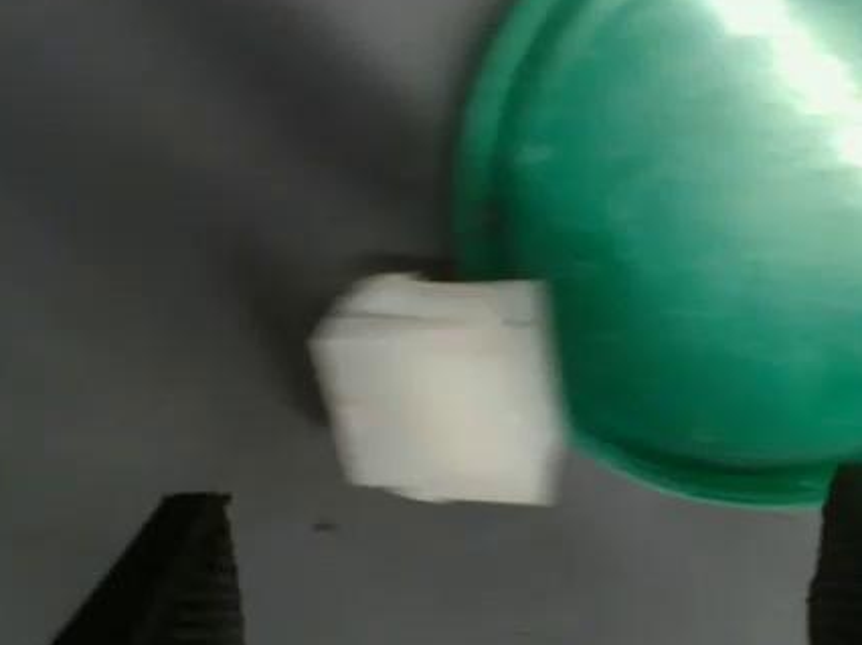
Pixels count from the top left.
the terminal aperture needed - 0.03 m
the terminal depth - 0.14 m
